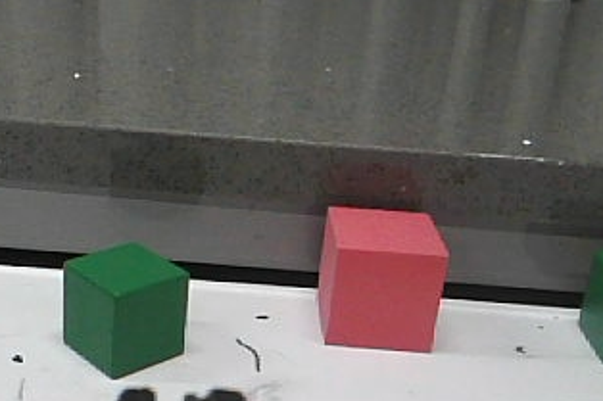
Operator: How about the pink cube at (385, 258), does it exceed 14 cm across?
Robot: No
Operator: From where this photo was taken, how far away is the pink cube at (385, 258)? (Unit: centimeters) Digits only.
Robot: 49.9
